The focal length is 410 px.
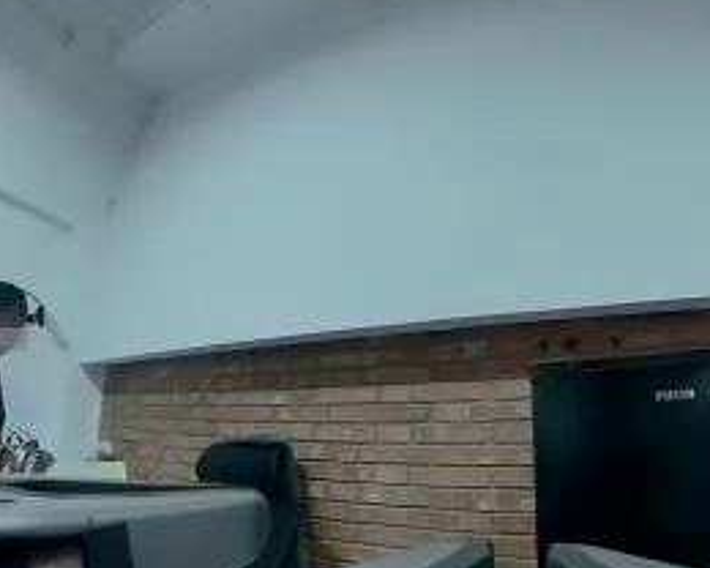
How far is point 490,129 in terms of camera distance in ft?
3.982

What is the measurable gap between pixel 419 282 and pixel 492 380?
341 millimetres

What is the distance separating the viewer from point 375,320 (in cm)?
119.2

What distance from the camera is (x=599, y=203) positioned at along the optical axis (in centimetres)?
92.8

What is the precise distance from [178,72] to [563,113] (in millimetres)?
2521

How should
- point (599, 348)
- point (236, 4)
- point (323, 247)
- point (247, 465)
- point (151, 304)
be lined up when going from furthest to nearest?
1. point (236, 4)
2. point (151, 304)
3. point (323, 247)
4. point (247, 465)
5. point (599, 348)

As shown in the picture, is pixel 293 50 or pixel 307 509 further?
pixel 293 50

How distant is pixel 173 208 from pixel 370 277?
1323 millimetres

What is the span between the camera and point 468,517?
958 millimetres

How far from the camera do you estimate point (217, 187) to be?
1.956m

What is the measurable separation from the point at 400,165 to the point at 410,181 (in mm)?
91

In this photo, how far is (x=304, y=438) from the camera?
1359mm

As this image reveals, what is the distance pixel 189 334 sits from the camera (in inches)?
66.35

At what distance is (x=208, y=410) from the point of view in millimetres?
1681

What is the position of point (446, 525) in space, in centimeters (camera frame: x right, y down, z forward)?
(20.7, 64.6, 98.3)

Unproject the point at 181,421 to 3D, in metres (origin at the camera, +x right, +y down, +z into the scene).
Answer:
(-0.754, 0.550, 1.764)

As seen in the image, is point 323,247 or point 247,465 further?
point 323,247

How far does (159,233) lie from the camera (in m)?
2.124

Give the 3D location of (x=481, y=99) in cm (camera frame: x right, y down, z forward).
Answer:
(37.7, -61.5, 128.1)

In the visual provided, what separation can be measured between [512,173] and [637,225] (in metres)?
0.391

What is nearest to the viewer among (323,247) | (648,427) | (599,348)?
(648,427)

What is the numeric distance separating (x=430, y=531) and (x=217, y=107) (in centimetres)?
227.7

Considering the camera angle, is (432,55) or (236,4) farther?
(236,4)
